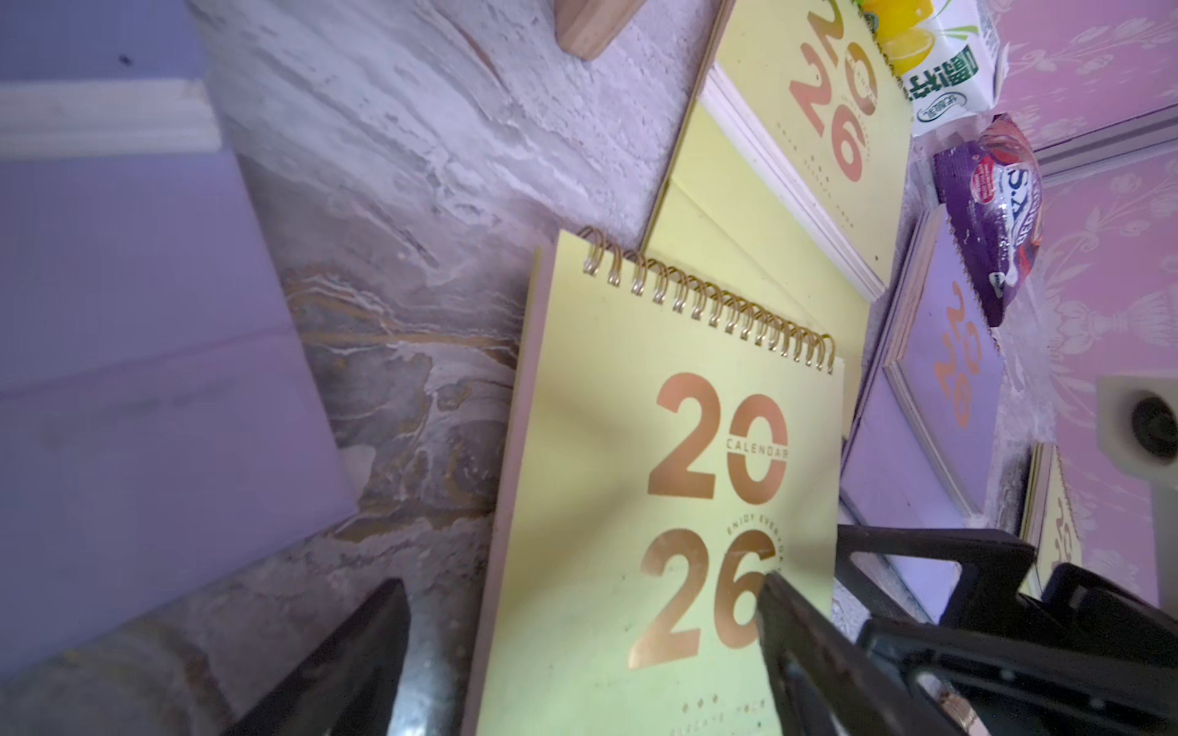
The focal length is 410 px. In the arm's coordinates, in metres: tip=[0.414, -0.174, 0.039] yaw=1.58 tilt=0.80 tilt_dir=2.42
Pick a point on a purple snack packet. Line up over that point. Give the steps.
Purple snack packet: pixel (988, 172)
Spot straight below the gripper: (562, 580)
Offset right in the picture ≈ 0.340 m
Offset up in the picture ≈ 0.193 m
Picture right, in the arm's axes = (cos(yaw), sin(yaw)) = (cos(1.58), sin(1.58)) = (-0.009, 1.000)
Picture up, in the arm's axes = (-sin(yaw), cos(yaw)) = (-1.000, -0.009)
Move = offset right × picture right + offset up × picture up = 0.340 × (-0.009, 1.000) + 0.193 × (-1.000, -0.009) = (-0.196, 0.338) m
New position = tip + move = (0.414, -0.174) + (-0.196, 0.338) = (0.218, 0.164) m
Length of the move = √((-0.196)² + 0.338²) = 0.391 m
Lined up already (within 0.02 m)? 0.391 ≥ 0.02, so no
